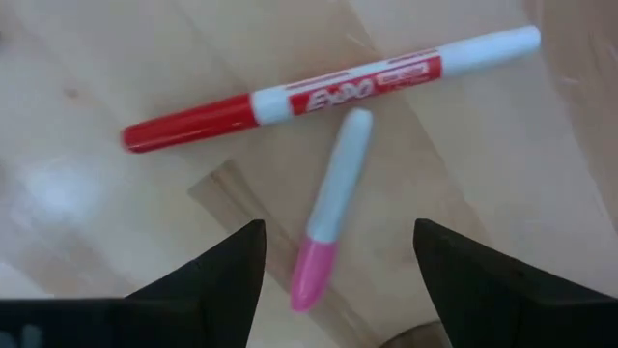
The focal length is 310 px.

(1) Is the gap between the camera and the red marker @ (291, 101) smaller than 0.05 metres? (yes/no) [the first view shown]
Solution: no
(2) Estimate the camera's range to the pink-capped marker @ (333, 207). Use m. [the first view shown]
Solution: about 0.118 metres
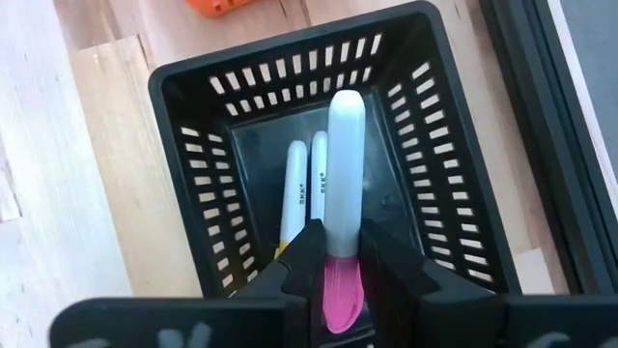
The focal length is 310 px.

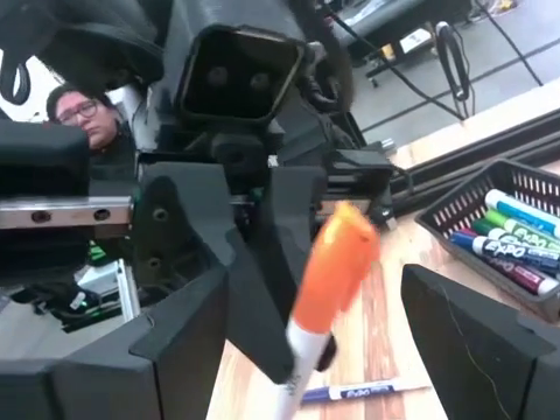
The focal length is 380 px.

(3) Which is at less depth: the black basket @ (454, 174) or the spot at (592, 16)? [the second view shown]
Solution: the black basket @ (454, 174)
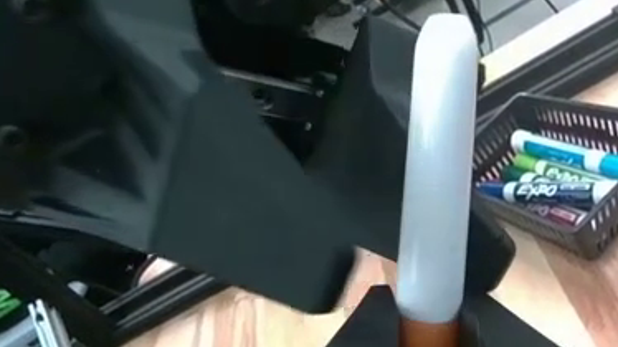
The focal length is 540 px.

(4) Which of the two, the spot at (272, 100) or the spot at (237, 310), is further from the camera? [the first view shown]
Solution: the spot at (272, 100)
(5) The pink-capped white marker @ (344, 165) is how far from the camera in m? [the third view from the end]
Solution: about 0.089 metres
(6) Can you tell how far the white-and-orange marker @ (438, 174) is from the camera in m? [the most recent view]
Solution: about 0.082 metres
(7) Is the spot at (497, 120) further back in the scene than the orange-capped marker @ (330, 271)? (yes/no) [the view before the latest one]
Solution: yes
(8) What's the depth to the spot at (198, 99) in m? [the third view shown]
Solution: about 0.155 metres
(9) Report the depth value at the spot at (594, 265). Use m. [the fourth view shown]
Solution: about 0.350 metres
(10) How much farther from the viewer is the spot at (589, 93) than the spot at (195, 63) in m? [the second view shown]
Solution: about 0.058 metres
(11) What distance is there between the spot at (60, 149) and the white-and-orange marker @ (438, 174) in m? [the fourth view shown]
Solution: about 0.074 metres
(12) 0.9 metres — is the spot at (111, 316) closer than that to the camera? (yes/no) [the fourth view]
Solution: yes
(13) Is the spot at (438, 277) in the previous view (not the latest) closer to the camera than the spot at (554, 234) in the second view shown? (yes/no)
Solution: yes
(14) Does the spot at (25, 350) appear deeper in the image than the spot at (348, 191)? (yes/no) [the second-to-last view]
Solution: yes
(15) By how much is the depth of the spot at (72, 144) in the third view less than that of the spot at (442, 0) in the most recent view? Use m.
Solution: 3.096 metres
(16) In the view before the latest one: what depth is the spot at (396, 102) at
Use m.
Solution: about 2.856 metres
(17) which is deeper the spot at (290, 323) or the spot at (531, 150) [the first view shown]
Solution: the spot at (290, 323)
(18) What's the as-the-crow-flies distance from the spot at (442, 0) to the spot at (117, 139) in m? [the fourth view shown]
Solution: about 3.392 metres
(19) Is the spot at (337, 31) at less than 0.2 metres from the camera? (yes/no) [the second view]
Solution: yes
